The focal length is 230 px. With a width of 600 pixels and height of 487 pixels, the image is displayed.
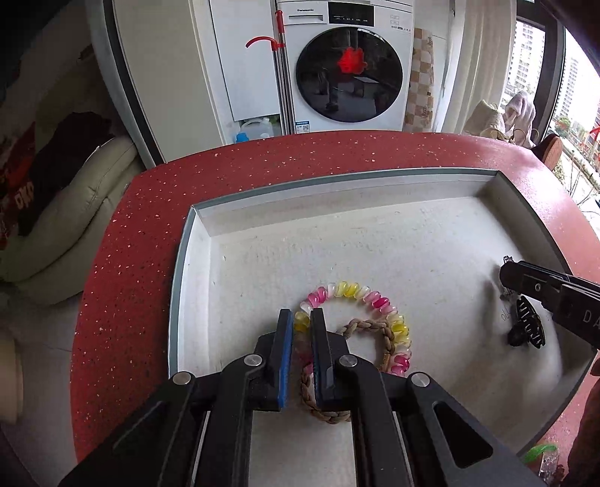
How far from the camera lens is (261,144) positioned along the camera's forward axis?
262 millimetres

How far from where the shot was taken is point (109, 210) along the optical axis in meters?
0.527

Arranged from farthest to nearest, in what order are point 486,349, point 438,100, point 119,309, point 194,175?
point 438,100
point 194,175
point 119,309
point 486,349

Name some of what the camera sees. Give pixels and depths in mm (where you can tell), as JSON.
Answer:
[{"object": "black hair clip", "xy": [527, 326]}, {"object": "washing machine", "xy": [349, 67], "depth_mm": 745}, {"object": "braided tan cord bracelet", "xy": [369, 326]}, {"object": "cream sofa", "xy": [75, 210]}, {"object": "pink-and-yellow spiral bracelet", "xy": [353, 292]}, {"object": "white shallow box", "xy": [210, 240], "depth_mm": 172}]

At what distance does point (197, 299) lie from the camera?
13.3 centimetres

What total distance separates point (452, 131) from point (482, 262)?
1131mm

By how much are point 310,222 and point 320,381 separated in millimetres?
125

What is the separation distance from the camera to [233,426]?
0.145 ft

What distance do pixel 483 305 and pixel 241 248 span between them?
182mm

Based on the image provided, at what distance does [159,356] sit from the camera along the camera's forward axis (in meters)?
0.127

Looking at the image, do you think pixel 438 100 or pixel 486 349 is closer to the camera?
pixel 486 349

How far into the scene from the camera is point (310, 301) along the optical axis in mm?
136

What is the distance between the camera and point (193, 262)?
0.137 m

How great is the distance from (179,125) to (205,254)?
0.749 metres

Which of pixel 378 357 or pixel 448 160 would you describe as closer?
pixel 378 357

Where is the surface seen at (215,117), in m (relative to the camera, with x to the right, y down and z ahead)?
(-0.295, -0.471, 0.639)

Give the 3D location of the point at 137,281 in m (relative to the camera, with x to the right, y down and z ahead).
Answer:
(-0.143, 0.022, 0.163)

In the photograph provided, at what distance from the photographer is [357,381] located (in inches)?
2.64
